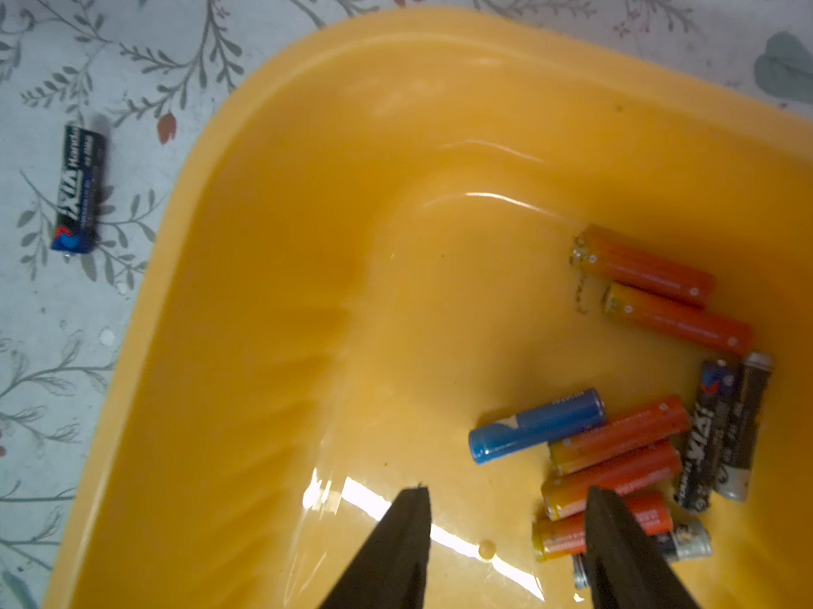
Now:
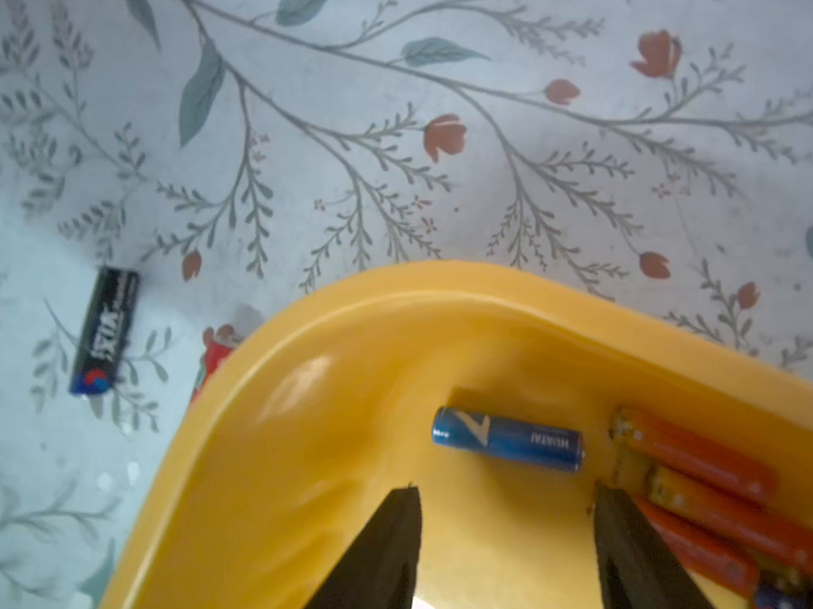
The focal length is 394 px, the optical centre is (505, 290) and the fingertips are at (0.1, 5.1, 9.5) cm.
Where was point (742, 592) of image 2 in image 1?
[688, 375]
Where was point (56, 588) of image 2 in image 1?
[76, 434]
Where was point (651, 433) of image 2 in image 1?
[605, 255]
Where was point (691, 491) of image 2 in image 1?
[639, 301]
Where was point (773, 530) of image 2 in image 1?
[709, 324]
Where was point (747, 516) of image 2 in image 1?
[687, 315]
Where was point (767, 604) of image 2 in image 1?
[711, 380]
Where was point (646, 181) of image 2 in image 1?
[608, 21]
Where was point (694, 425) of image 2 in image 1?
[643, 247]
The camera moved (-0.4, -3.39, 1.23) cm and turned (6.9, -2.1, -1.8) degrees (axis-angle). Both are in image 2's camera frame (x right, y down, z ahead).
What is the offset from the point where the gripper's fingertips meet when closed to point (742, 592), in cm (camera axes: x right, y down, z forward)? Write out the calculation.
In image 1: (688, 375)
Lens distortion: small
Corrected for the turn = (688, 375) rotated by (-6.9, 2.1, 1.8) degrees = (709, 435)
Parallax in y = 435 - 592 = -157 px
Pixels from centre = 435 - 290 = 145 px
Depth = (focal length * move down - pixels from centre * move ahead) / parallax = (394 * (-3.39) - 145 * 1.23) / (-157) = (-1335.66 - 178.35) / (-157) = -1514.01 / (-157) = 9.6 cm
Right of the camera ≈ 5.8 cm
Down from the camera ≈ 6.9 cm
From the fingertips = (right, down, depth) - fingertips = (5.8, 6.9, 9.6) - (0.1, 5.1, 9.5) = (5.7, 1.8, 0.1) cm
Is that point where the fingertips would close? no
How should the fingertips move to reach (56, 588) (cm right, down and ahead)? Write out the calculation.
In image 1: (76, 434)
Lens distortion: small
Corrected for the turn = (76, 434) rotated by (-6.9, 2.1, 1.8) degrees = (81, 470)
Parallax in y = 470 - 588 = -118 px
Pixels from centre = 470 - 290 = 180 px
Depth = (focal length * move down - pixels from centre * move ahead) / parallax = (394 * (-3.39) - 180 * 1.23) / (-118) = (-1335.66 - 221.4) / (-118) = -1557.06 / (-118) = 13.2 cm
Right of the camera ≈ -15.1 cm
Down from the camera ≈ 9.4 cm
From the fingertips = (right, down, depth) - fingertips = (-15.1, 9.4, 13.2) - (0.1, 5.1, 9.5) = (-15.2, 4.3, 3.7) cm
Is that point where the fingertips would close? no
